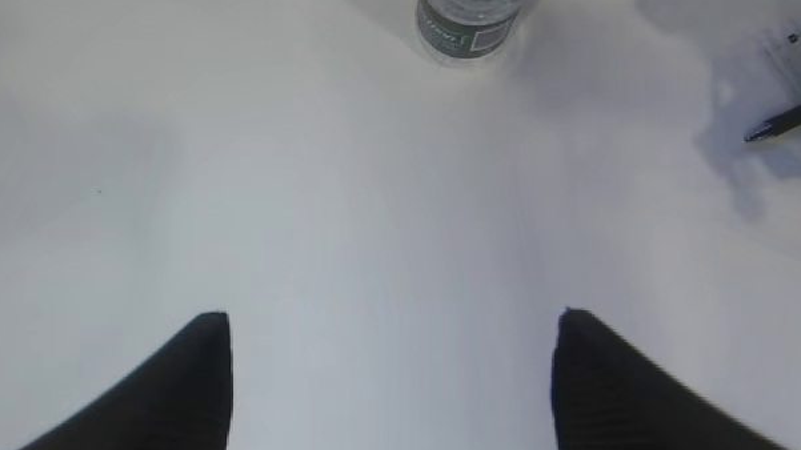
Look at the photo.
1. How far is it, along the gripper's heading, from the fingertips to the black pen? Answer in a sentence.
The forward distance from the fingertips along the gripper's axis to the black pen is 30cm.
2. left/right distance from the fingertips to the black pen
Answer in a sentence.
Centering the tool tip on the black pen calls for a sideways translation of 24cm right.
